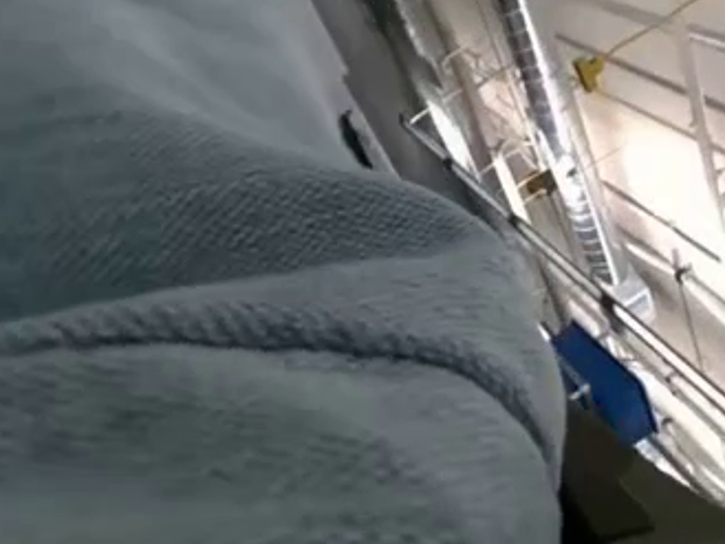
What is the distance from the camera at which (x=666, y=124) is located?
3.485 meters

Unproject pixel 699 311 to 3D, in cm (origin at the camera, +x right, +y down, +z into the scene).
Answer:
(199.7, 23.5, 406.4)

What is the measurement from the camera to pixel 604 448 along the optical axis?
0.073m

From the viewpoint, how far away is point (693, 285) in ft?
13.097

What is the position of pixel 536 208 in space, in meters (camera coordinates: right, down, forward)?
(1.176, -0.430, 4.706)

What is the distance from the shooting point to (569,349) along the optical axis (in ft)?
10.009

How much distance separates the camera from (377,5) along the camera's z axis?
456.6cm

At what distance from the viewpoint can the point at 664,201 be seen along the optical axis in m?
3.872

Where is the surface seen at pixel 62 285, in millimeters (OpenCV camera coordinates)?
(-30, 1, 74)

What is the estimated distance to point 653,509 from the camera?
6.0 centimetres

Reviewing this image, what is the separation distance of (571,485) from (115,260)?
0.165 feet

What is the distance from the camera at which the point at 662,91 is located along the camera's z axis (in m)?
3.337

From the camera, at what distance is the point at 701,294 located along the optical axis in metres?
3.953
